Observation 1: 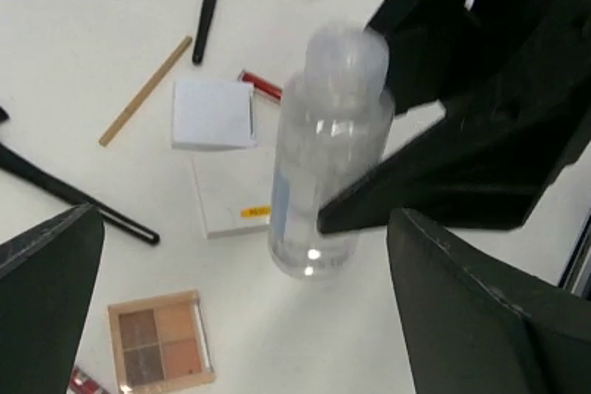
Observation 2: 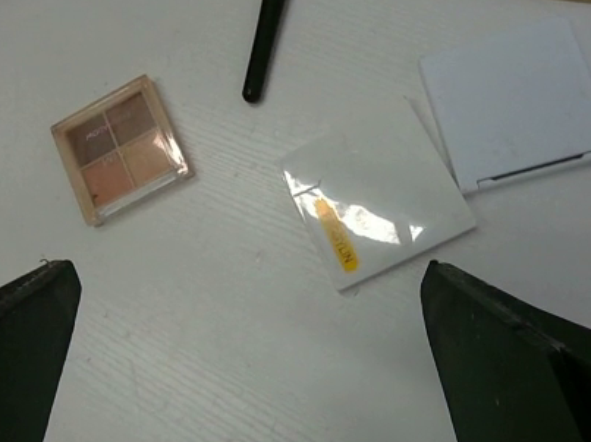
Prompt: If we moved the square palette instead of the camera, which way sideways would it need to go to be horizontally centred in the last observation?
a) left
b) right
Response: b

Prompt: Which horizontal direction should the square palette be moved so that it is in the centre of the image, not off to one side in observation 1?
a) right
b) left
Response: a

